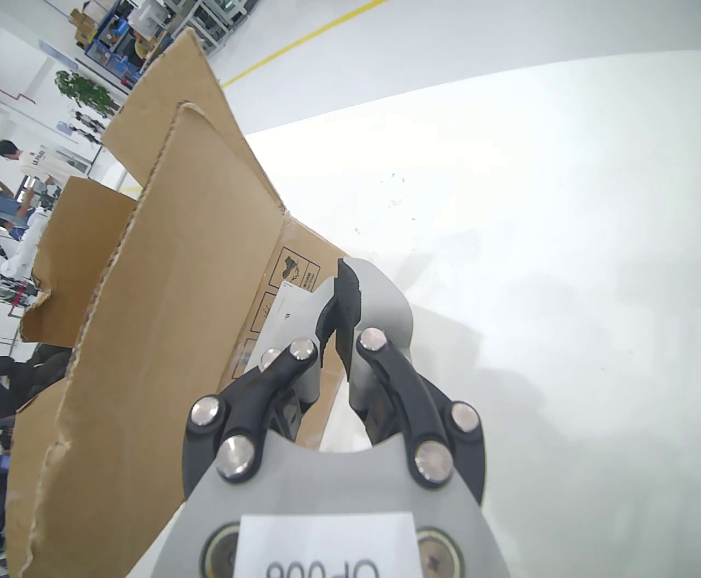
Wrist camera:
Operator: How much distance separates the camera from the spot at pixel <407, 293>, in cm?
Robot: Approximately 30 cm.
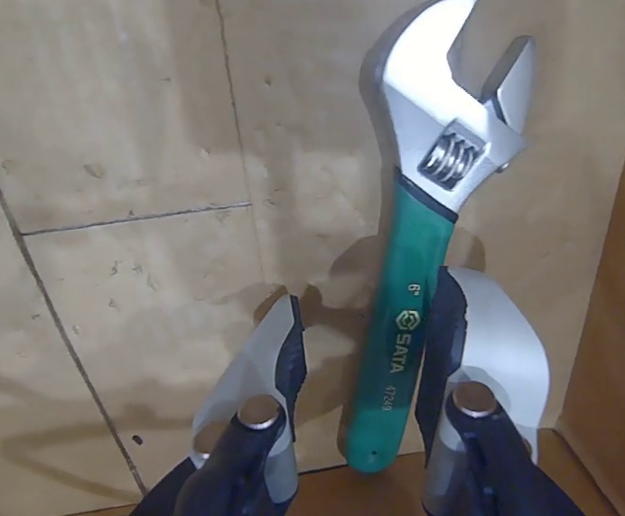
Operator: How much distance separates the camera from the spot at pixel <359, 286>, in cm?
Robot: Approximately 13 cm.
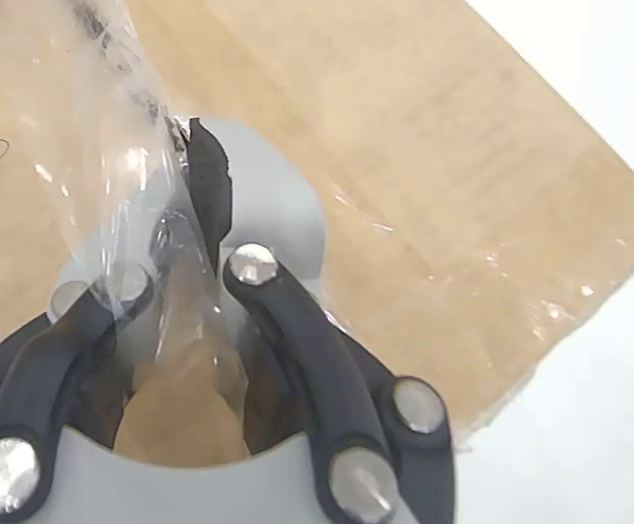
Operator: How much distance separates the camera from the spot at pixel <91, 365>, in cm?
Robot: Approximately 7 cm.
